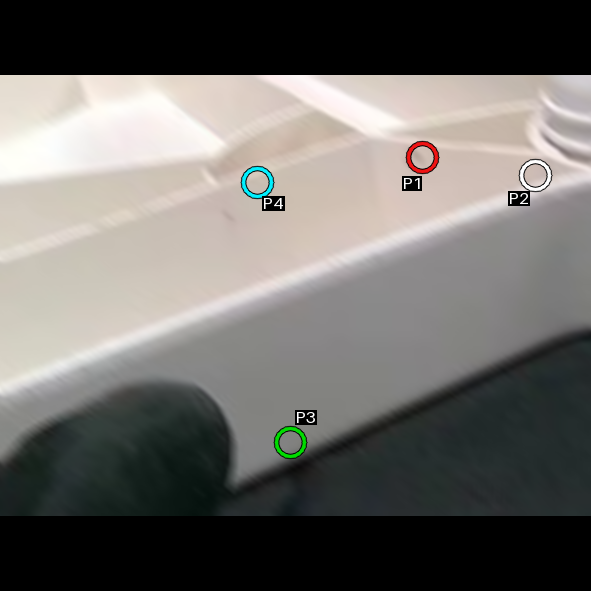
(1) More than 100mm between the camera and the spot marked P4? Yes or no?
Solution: Yes.
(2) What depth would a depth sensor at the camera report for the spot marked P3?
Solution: 157mm.
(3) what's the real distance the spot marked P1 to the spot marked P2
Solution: 28mm.
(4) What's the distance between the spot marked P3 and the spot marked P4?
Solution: 56mm.
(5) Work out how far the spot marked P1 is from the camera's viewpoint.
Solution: 188mm.
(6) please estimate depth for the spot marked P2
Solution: 168mm.
